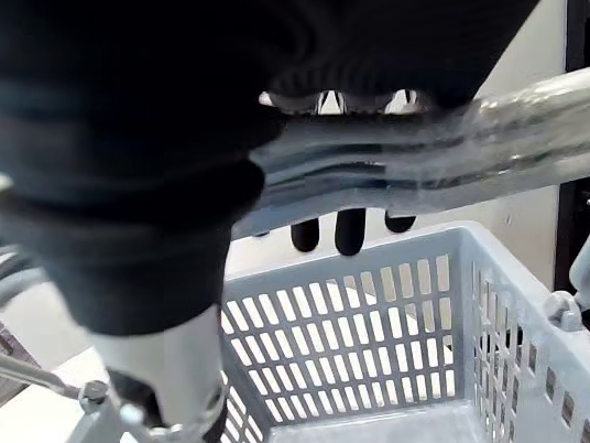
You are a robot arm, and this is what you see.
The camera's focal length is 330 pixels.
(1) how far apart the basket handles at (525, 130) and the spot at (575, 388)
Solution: roughly 11.9 cm
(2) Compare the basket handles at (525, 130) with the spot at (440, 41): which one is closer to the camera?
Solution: the spot at (440, 41)
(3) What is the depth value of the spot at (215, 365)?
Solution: roughly 8.7 cm
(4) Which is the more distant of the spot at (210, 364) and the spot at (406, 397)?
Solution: the spot at (406, 397)
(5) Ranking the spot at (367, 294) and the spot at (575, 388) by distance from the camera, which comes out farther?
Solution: the spot at (367, 294)
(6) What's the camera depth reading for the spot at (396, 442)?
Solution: roughly 30.5 cm
